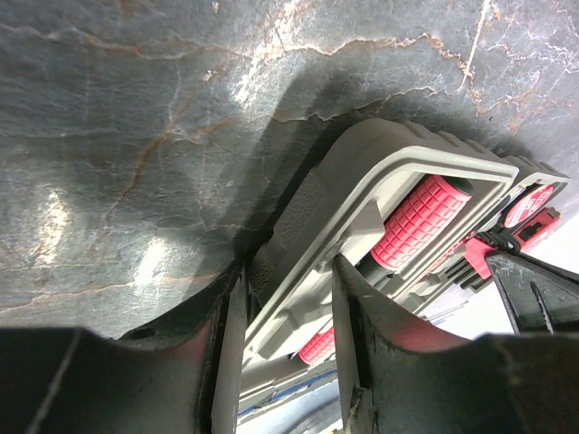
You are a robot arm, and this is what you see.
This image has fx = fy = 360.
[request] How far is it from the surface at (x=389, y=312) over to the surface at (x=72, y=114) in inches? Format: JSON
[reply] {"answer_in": 3.2}
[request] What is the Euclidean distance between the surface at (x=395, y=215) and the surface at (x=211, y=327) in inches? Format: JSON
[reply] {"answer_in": 4.7}
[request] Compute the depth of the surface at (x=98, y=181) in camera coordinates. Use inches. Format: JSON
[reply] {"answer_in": 3.4}
